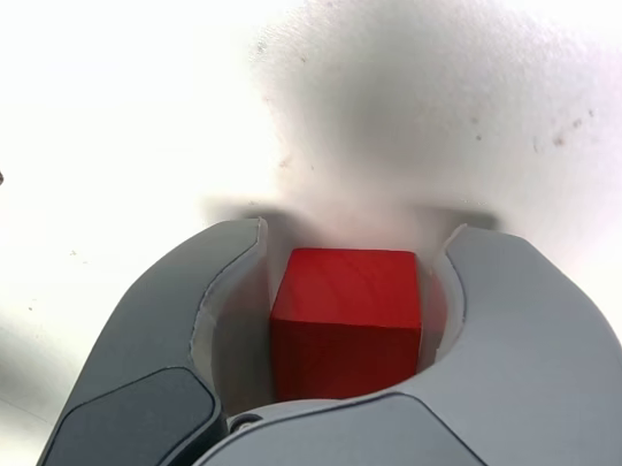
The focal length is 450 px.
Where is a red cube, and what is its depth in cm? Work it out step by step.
Pixel: (344, 321)
Edge pixels: (270, 324), (420, 324)
Span in the image = 420 − 270 = 150 px
Real span ≈ 4.0 cm
Depth = focal length × real span / span in the image = 450 × 4.0 / 150 = 12.0 cm
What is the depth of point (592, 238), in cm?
13.1
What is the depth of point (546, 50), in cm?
10.9
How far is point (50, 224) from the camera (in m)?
0.17
